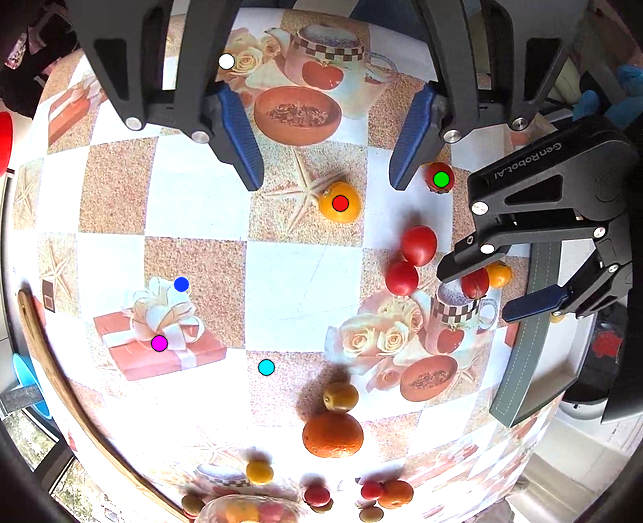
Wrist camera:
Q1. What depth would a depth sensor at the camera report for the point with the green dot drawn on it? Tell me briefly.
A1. Roughly 13.5 cm from the viewpoint.

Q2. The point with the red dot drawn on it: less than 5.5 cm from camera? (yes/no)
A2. No.

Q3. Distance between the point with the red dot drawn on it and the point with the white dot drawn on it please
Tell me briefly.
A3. approx 12.2 cm

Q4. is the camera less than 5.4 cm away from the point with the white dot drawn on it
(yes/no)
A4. No.

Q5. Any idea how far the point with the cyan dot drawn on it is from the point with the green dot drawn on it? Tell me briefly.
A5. Roughly 15.5 cm in a straight line.

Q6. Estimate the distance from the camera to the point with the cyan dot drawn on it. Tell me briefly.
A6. Depth: 13.4 cm.

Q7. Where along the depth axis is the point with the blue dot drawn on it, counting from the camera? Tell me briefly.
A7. The depth is 12.3 cm.

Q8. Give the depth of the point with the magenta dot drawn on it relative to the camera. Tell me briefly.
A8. Depth: 12.0 cm.

